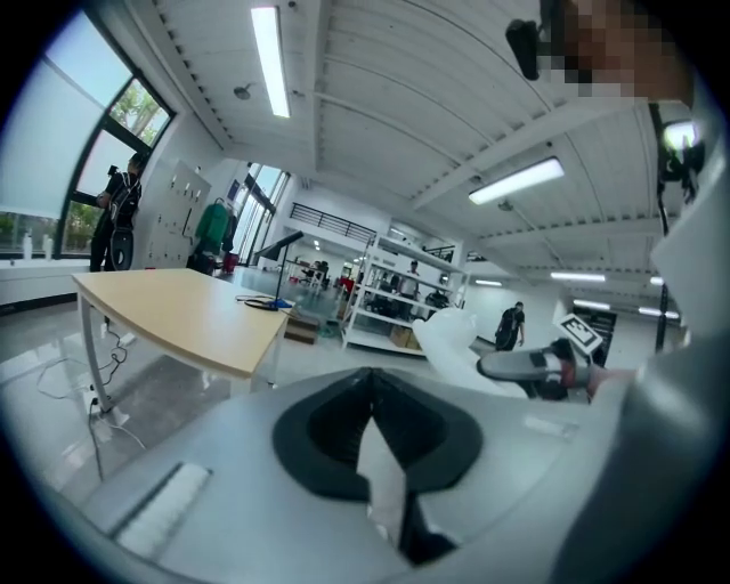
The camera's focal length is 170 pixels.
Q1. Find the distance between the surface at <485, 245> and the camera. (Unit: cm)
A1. 334.6

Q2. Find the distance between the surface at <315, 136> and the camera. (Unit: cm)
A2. 167.0

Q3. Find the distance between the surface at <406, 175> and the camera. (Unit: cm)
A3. 228.4

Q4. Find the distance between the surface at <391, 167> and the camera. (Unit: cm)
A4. 219.7

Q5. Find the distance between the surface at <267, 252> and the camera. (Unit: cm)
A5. 87.9

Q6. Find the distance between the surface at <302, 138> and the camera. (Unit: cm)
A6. 192.9

